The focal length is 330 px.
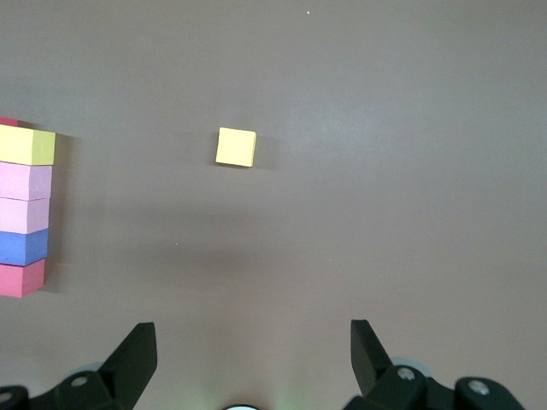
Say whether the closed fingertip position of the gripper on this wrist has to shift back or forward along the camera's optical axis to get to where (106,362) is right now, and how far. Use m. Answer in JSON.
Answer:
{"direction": "back", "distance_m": 0.048}

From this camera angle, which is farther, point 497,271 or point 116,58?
point 497,271

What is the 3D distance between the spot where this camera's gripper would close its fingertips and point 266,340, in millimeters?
566

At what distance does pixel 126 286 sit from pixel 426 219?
619mm

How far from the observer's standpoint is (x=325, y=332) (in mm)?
683

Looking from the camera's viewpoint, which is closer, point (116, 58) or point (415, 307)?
point (116, 58)

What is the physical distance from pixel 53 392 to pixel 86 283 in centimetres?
65.5

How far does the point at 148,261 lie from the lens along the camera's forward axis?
2.174 feet

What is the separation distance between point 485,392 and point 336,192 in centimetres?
56.0

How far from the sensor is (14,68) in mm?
611

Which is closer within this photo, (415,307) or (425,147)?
(425,147)

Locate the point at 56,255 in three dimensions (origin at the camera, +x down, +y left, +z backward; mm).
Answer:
(100, 441, -661)

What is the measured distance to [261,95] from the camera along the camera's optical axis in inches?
24.32

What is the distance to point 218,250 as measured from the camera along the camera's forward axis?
25.96 inches

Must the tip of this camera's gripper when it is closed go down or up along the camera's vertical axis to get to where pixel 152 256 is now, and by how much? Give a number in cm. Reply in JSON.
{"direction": "down", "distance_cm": 4.1}

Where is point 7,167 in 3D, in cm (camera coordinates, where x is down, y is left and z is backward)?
(-6.8, 47.2, -57.6)

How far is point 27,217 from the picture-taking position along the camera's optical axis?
1.938ft

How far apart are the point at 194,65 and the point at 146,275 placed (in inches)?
16.55

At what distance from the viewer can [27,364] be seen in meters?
0.694

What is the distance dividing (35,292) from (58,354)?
0.141 m

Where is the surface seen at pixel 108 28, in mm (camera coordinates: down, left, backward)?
(-327, 306, -601)

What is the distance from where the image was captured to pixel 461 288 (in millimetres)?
670

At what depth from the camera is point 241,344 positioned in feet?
2.254

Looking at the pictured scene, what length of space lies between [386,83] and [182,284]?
1.827 feet

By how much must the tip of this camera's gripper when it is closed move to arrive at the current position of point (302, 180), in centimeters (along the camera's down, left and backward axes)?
(-10.9, -6.2, -47.6)
